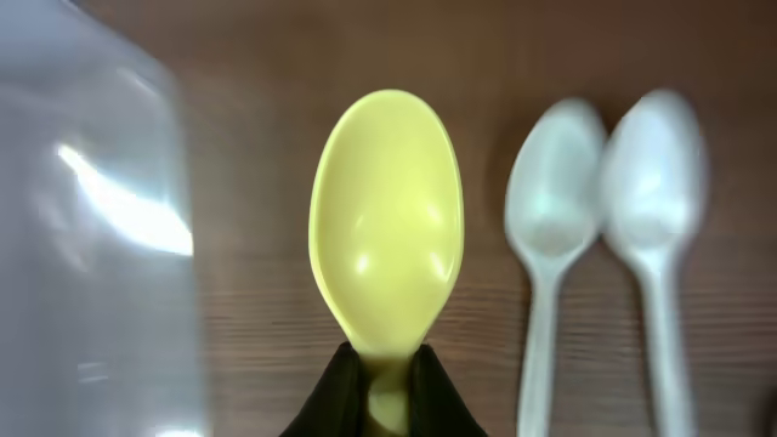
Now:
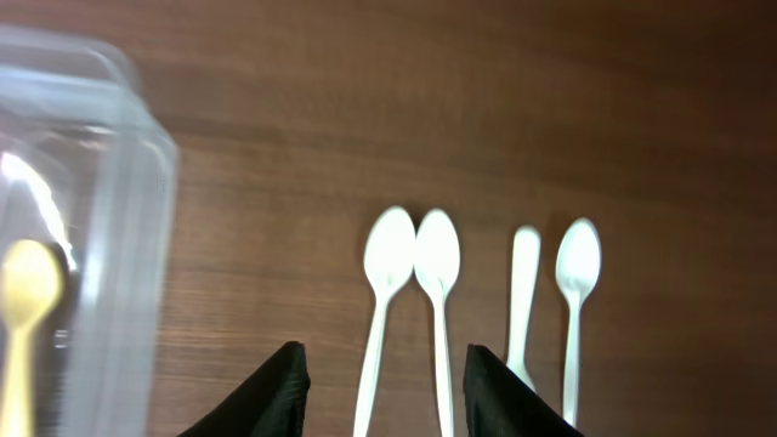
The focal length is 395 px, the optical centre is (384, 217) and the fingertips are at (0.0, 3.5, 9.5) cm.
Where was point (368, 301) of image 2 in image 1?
[519, 282]
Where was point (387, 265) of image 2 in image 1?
[550, 215]
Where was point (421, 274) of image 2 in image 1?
[622, 223]
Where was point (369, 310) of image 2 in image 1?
[523, 296]
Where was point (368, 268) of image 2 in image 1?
[514, 226]
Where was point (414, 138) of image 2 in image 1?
out of view
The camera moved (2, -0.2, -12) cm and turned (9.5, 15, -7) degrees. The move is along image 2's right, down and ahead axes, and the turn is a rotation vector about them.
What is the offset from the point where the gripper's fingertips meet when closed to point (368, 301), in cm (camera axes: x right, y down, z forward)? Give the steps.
In image 1: (519, 282)
Lens distortion: small
With the camera's turn undone = (519, 282) rotated by (-9.5, -15, 7) degrees = (401, 357)
Parallax in y = 357 - 301 = 56 px
Pixels from centre = 357 - 217 = 140 px
Depth = (focal length * move down - pixels from centre * move ahead) / parallax = (395 * (-0.2) - 140 * (-12)) / 56 = (-79 - (-1680)) / 56 = 1601 / 56 = 28.6 cm
Right of the camera = (x - centre x) * depth / focal length = (368 - 384) * 28.6 / 395 = -1.2 cm
Down from the camera = (y - centre y) * depth / focal length = (301 - 217) * 28.6 / 395 = 6.1 cm
From the fingertips = (right, down, depth) - fingertips = (-1.2, 6.1, 28.6) - (0.0, 3.5, 9.5) = (-1.2, 2.6, 19.1) cm
Would closing now pinch that exact spot? no
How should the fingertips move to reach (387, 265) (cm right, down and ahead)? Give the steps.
In image 1: (550, 215)
Lens distortion: small
With the camera's turn undone = (550, 215) rotated by (-9.5, -15, 7) degrees = (435, 292)
Parallax in x = 435 - 387 = 48 px
Pixels from centre = 435 - 384 = 51 px
Depth = (focal length * move right - pixels from centre * move ahead) / parallax = (395 * 2 - 51 * (-12)) / 48 = (790 - (-612)) / 48 = 1402 / 48 = 29.2 cm
Right of the camera = (x - centre x) * depth / focal length = (387 - 384) * 29.2 / 395 = 0.2 cm
Down from the camera = (y - centre y) * depth / focal length = (265 - 217) * 29.2 / 395 = 3.5 cm
From the fingertips = (right, down, depth) - fingertips = (0.2, 3.5, 29.2) - (0.0, 3.5, 9.5) = (0.2, 0.0, 19.7) cm
Would closing now pinch that exact spot? no
